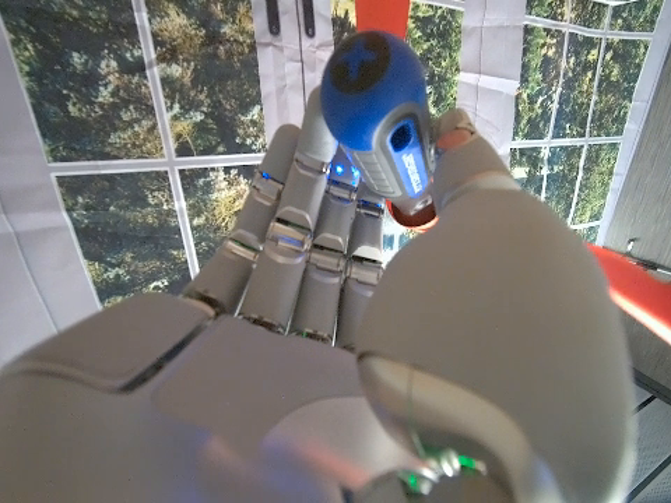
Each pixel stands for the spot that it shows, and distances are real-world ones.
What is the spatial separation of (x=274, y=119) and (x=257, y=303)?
1.223 feet

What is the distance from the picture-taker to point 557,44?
0.594 m

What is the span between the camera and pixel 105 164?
378 millimetres

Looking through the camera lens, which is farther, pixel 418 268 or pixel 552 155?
pixel 552 155

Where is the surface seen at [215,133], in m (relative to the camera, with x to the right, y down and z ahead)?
(-0.148, -0.136, 0.407)

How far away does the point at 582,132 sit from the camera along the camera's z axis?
685 millimetres

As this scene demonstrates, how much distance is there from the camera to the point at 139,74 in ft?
1.202

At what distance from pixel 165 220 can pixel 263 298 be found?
37.1 centimetres

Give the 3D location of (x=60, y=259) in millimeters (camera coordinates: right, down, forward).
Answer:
(-322, 9, 392)

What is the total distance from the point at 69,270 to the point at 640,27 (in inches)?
44.40

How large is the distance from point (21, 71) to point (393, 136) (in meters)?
0.426

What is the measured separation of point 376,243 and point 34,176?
0.417m

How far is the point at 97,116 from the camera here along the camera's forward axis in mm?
364

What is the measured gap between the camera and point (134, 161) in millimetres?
387

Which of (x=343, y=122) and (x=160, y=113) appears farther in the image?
(x=160, y=113)

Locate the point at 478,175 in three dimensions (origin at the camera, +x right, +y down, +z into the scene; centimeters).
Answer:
(4.0, -1.9, 8.3)

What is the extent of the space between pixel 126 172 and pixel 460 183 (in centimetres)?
41.6

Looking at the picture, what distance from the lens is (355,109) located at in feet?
0.285

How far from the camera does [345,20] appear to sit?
426 millimetres

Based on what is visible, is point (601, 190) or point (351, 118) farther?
point (601, 190)

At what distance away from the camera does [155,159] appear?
0.394 metres

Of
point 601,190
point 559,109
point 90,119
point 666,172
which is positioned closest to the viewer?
point 90,119

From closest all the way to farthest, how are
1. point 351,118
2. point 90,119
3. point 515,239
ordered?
1. point 515,239
2. point 351,118
3. point 90,119
